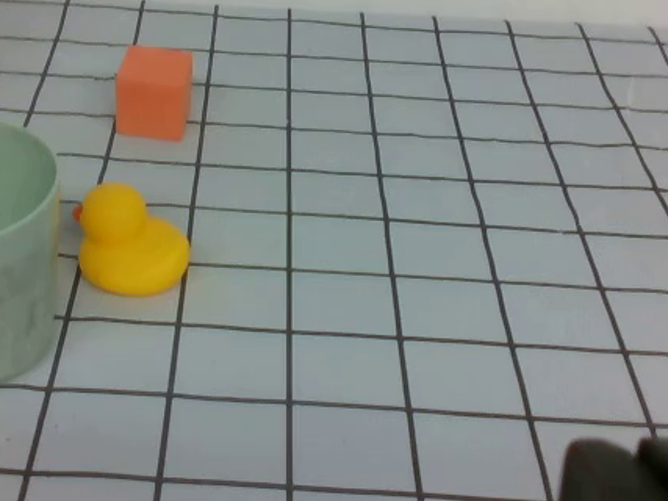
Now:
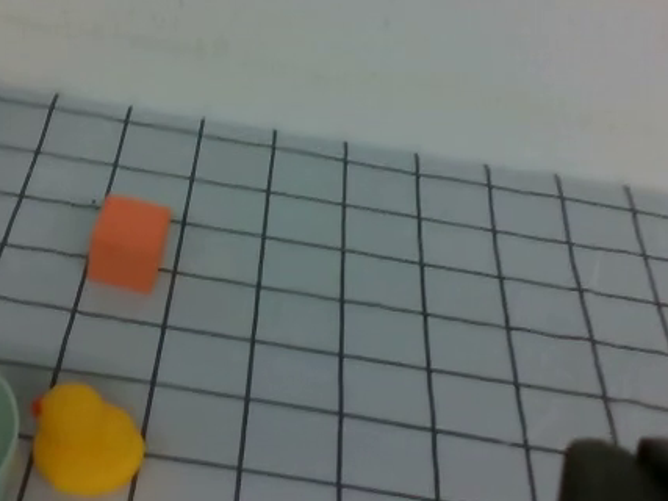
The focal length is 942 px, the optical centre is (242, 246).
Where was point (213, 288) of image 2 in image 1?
[243, 132]
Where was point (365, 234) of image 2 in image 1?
[390, 81]
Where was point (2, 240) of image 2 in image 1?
[29, 109]
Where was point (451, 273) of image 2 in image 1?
[482, 105]
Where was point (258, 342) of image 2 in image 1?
[295, 170]
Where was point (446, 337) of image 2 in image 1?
[485, 154]
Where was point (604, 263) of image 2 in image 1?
[637, 87]
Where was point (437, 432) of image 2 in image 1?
[487, 227]
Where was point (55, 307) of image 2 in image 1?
[87, 156]
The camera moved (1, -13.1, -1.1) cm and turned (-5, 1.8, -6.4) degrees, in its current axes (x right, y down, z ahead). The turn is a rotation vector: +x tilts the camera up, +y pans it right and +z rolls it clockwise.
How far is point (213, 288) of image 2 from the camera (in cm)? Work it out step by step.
Same point in image 1: (243, 132)
Lens distortion: small
Corrected for the turn = (243, 132) rotated by (5, -1.8, 6.4) degrees = (231, 47)
Shift in y = 47 − 288 = -241 px
Pixels from centre = 47 − 246 = -199 px
Depth = (focal length × move down − pixels from centre × move ahead) / shift = (942 × (-13.1) − (-199) × (-1.1)) / (-241) = (-12340.2 − 218.9) / (-241) = -12559.1 / (-241) = 52.1 cm
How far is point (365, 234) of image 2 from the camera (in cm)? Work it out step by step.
Same point in image 1: (390, 81)
Lens distortion: small
Corrected for the turn = (390, 81) rotated by (5, -1.8, 6.4) degrees = (385, 12)
Shift in y = 12 − 234 = -222 px
Pixels from centre = 12 − 246 = -234 px
Depth = (focal length × move down − pixels from centre × move ahead) / shift = (942 × (-13.1) − (-234) × (-1.1)) / (-222) = (-12340.2 − 257.4) / (-222) = -12597.6 / (-222) = 56.7 cm
